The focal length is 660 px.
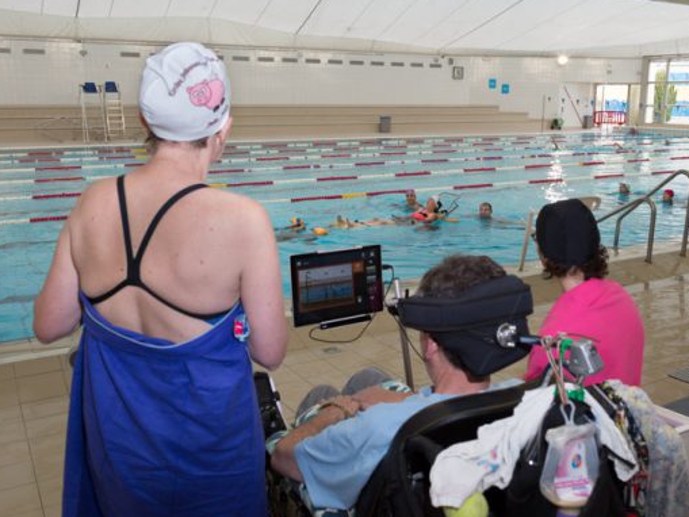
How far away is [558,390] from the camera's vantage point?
1.14m

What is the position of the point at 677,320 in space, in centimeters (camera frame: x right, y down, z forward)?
(252, 47, 479)

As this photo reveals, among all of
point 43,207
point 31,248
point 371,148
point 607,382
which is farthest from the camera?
point 371,148

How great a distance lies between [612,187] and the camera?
12838 mm

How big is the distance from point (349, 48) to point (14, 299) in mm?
16719

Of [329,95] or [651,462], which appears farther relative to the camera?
[329,95]

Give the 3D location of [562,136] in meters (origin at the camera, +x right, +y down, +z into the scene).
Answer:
(8.05, -4.53, 23.67)

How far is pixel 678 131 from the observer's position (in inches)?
980

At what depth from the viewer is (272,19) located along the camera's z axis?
57.5 feet

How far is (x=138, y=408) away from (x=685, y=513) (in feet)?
3.70

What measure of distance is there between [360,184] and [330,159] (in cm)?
366

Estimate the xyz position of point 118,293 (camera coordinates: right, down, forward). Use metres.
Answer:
(-0.44, 0.07, 1.35)

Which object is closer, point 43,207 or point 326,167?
point 43,207

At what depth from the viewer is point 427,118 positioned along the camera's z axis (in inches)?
961

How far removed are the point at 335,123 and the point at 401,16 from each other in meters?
5.85

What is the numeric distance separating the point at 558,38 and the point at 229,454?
70.0 ft

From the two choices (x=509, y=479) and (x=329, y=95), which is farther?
(x=329, y=95)

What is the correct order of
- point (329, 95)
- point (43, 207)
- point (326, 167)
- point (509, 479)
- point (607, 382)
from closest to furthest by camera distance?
point (509, 479), point (607, 382), point (43, 207), point (326, 167), point (329, 95)

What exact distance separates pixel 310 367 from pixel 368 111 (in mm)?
20210

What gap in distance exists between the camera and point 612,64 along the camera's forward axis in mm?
27476

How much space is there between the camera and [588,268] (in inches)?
78.5

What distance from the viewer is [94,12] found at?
16.5 meters

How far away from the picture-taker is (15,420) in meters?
3.52
